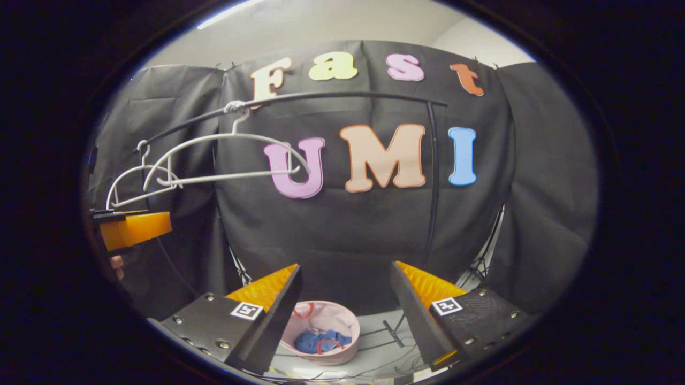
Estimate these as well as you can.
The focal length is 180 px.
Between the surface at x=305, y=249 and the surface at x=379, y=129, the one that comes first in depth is the surface at x=379, y=129.
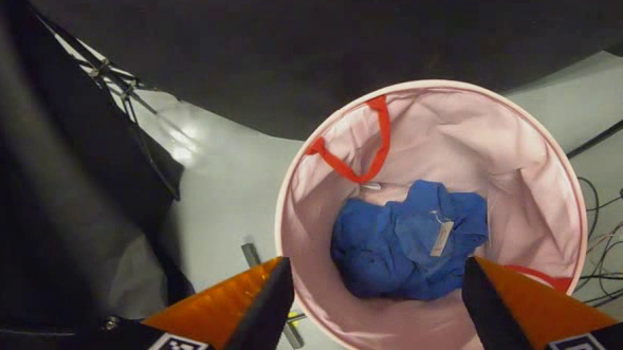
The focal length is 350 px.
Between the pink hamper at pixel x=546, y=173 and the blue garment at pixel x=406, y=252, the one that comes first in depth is the pink hamper.
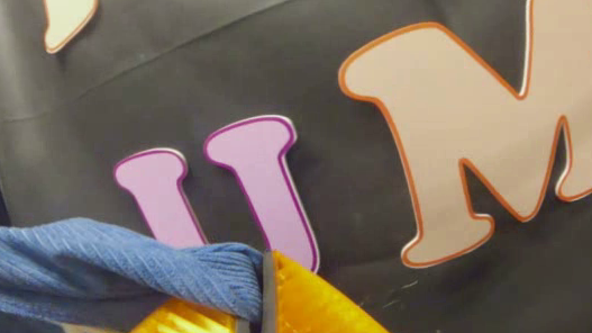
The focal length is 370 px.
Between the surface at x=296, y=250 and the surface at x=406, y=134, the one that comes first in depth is the surface at x=406, y=134.
